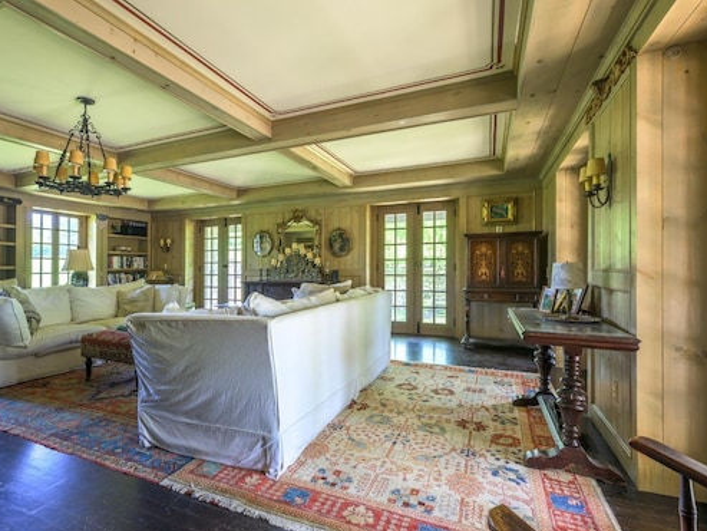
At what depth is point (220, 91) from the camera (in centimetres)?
293

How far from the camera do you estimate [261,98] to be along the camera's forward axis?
3.18m

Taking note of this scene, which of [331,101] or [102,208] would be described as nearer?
[331,101]

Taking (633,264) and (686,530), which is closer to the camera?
(686,530)

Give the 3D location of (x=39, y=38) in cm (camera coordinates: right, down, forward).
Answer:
(-199, -144, 221)

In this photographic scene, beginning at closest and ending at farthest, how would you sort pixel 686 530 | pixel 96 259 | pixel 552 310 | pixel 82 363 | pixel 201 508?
pixel 686 530 → pixel 201 508 → pixel 552 310 → pixel 82 363 → pixel 96 259

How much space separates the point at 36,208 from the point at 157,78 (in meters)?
5.24

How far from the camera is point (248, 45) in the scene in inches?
95.3

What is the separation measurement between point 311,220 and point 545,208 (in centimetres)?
365

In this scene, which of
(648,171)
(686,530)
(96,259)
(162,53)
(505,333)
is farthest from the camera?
(96,259)

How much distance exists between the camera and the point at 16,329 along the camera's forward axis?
3218 mm

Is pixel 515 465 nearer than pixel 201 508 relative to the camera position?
No

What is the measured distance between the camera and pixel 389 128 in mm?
3396

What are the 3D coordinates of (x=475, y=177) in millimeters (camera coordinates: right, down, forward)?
(1684, -1241, 5479)

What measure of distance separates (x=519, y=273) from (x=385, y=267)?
2.14 metres

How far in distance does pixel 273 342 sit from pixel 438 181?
4.30 meters

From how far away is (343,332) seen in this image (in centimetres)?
298

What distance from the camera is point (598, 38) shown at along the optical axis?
2230 mm

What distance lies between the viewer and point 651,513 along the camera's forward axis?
6.14ft

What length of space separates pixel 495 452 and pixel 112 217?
771 cm

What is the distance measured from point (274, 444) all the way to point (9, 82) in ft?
11.1

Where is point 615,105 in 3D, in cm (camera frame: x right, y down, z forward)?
(154, -95, 239)

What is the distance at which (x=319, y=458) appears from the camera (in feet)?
7.32
